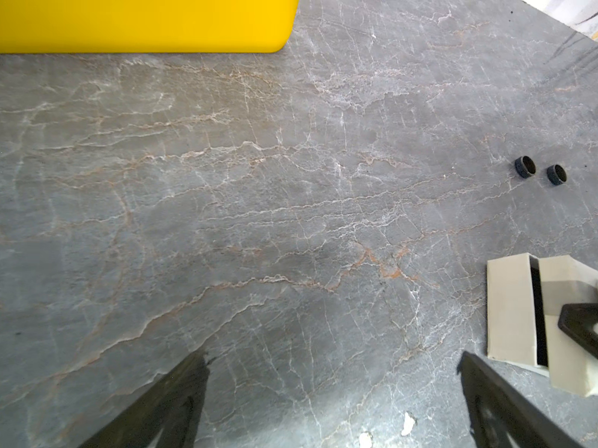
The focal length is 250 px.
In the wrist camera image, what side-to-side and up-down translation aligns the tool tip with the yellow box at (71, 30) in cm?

Needs 13.1 cm left and 11.1 cm up to point at the yellow box.

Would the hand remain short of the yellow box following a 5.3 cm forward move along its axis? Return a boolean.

true

